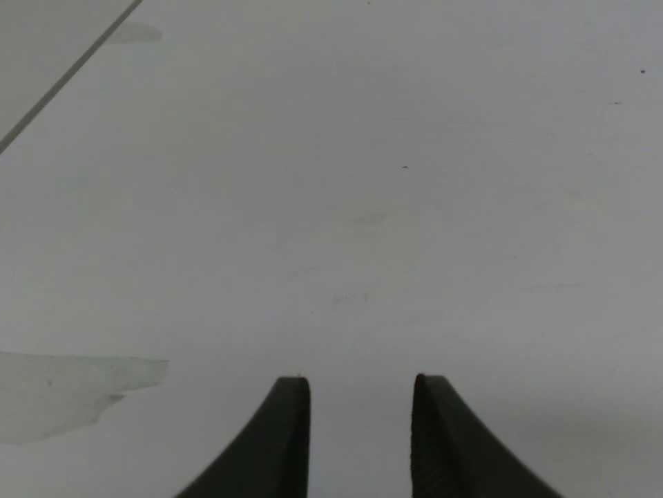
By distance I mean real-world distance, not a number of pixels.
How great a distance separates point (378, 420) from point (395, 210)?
13.0 cm

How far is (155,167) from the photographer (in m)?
0.390

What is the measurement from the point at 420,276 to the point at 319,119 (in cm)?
15.9

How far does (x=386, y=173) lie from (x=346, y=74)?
0.127 m

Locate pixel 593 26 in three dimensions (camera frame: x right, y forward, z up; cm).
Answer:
(19.7, 47.2, 16.7)

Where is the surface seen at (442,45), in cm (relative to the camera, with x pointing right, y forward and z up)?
(8.4, 47.3, 15.3)

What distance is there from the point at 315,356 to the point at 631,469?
0.127m

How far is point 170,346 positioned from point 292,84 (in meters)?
0.241

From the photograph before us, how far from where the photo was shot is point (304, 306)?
0.292 meters

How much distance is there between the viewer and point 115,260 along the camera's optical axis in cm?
32.9

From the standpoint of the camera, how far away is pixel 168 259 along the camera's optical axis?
0.326 meters

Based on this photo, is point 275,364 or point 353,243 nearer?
point 275,364

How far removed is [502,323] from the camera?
0.273 meters

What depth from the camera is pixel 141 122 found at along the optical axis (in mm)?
433

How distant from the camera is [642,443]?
225mm

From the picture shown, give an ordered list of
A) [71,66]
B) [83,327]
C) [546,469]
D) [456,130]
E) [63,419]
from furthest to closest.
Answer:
[71,66]
[456,130]
[83,327]
[63,419]
[546,469]

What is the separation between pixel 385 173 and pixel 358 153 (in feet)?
0.090

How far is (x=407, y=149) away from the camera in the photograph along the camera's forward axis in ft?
1.242

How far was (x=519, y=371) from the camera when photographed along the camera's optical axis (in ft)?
0.832

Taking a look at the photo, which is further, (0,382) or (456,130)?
(456,130)

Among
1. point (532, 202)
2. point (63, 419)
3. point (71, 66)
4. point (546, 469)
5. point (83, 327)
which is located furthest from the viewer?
point (71, 66)

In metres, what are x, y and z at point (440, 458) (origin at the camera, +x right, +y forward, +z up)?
(0.015, 0.088, -0.030)

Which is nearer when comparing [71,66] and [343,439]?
[343,439]
